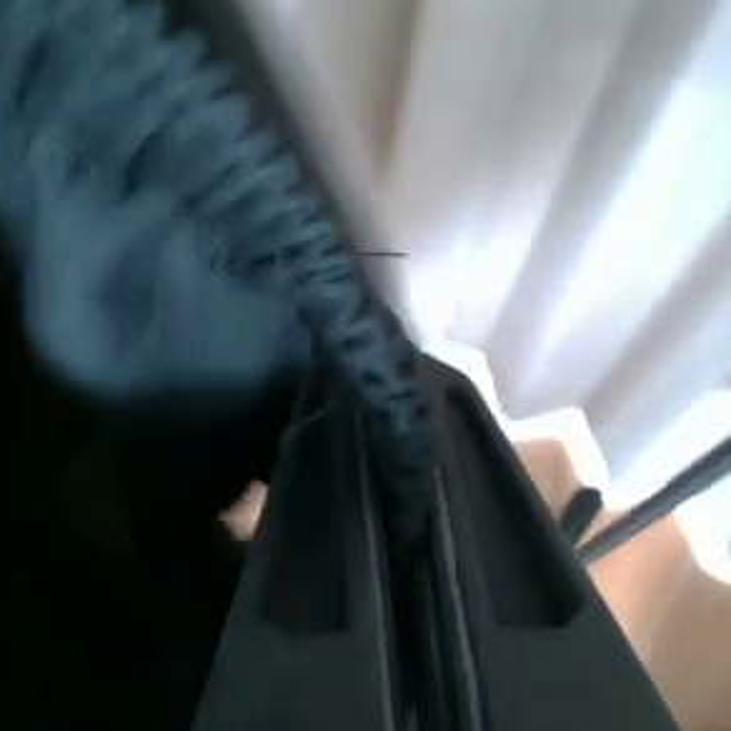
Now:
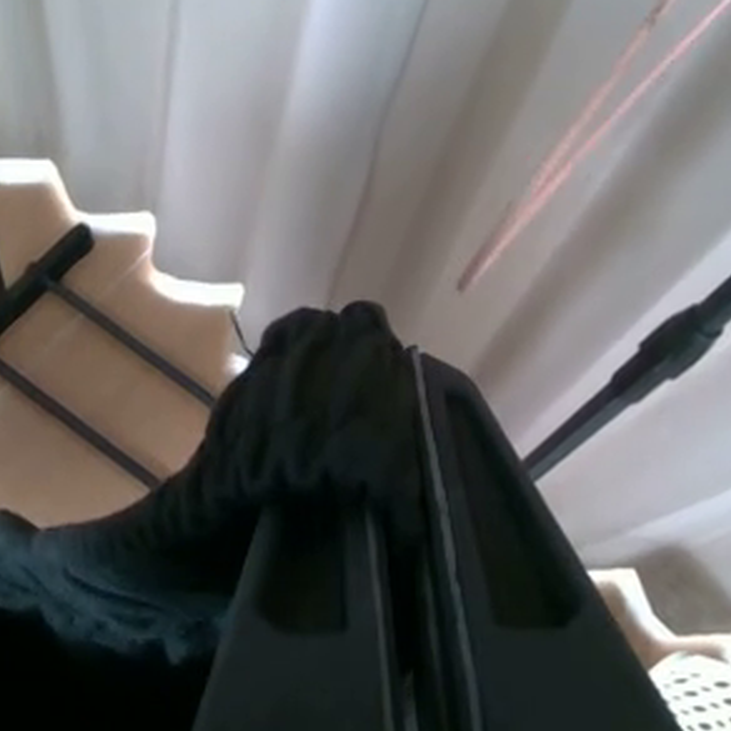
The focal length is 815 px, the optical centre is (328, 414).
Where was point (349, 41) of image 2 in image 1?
[476, 19]
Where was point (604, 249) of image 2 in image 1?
out of view
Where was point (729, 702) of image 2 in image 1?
out of view
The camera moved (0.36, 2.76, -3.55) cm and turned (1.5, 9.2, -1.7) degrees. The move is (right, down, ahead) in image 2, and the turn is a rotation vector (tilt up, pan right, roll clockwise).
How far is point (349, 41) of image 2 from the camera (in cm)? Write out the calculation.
Same point in image 1: (476, 19)
Lens distortion: small
Without the rotation = (476, 19) rotated by (-1.5, -9.2, 1.7) degrees = (354, 54)
Parallax in y = 54 - 41 = 13 px
Pixels from centre = 54 - 414 = -360 px
Depth = (focal length * move down - pixels from centre * move ahead) / parallax = (815 * 2.76 - (-360) * (-3.55)) / 13 = (2249.4 - 1278) / 13 = 971.4 / 13 = 74.7 cm
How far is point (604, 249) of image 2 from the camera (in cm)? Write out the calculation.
Same point in image 1: out of view, so can't triangulate
Depth ~ 84.3 cm
